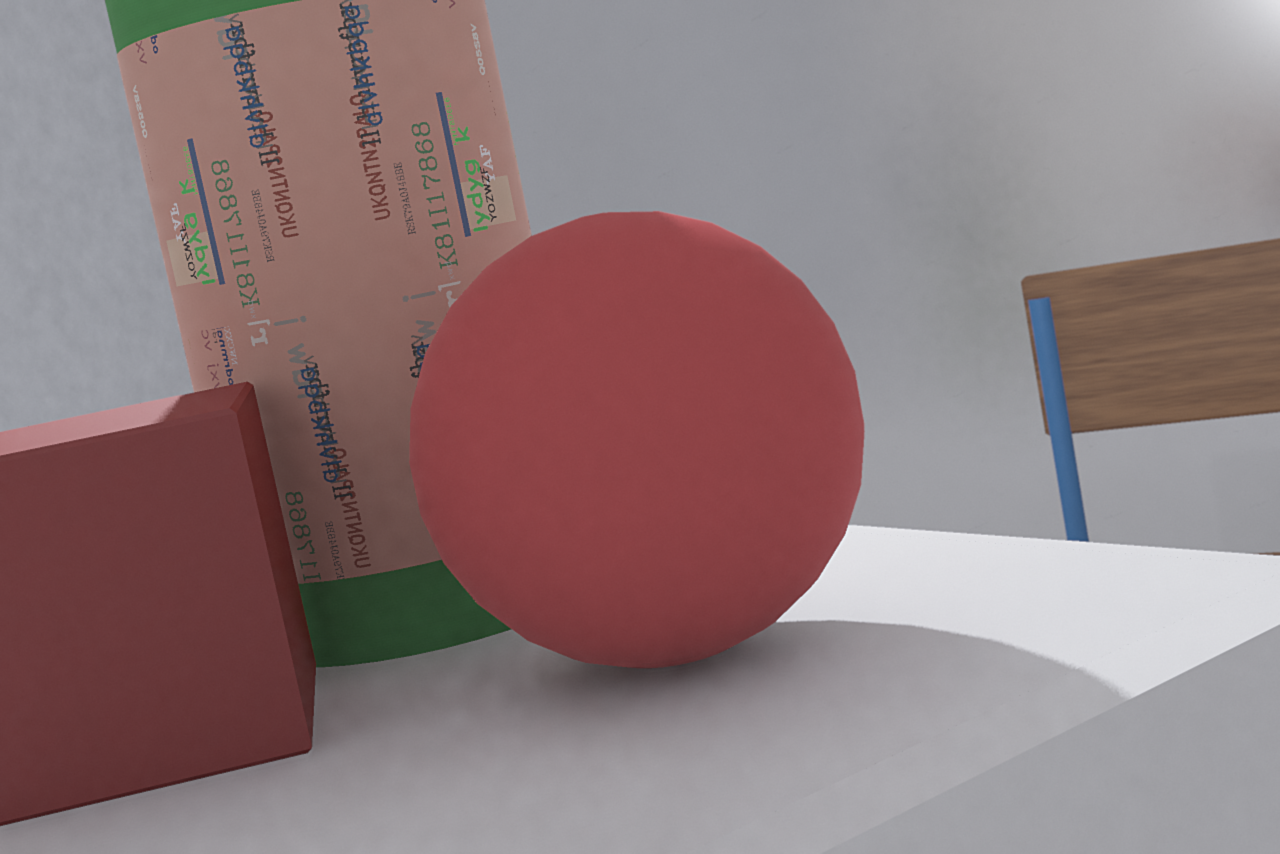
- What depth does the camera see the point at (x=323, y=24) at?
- About 27.7 centimeters
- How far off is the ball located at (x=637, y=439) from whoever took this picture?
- About 22.0 centimeters
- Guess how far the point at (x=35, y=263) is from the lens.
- About 430.0 centimeters
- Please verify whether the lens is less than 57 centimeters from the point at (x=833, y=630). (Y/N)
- Y
